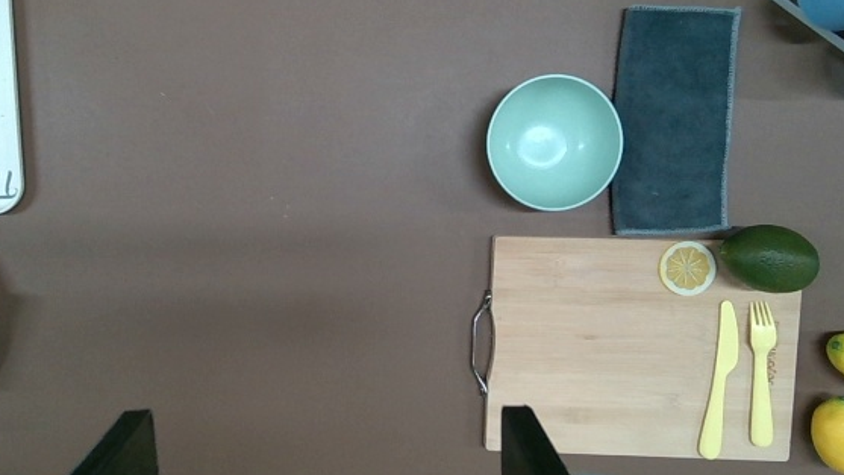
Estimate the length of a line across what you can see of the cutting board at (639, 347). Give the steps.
Actual span ≈ 32.5 cm
Opposite edges: (493, 341), (795, 354)
Span in pixels = √((795 - 493)² + (354 - 341)²) = 302 px
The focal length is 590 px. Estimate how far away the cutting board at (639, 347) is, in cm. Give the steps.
Depth = focal length × actual span / span in pixels = 590 × 32.5 / 302 = 63.5 cm
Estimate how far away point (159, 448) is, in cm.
66.0
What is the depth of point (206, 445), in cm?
65.8
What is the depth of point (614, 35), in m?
0.61
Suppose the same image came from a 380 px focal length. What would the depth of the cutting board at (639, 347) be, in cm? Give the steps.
Depth = focal length × actual span / span in pixels = 380 × 32.5 / 302 = 40.9 cm
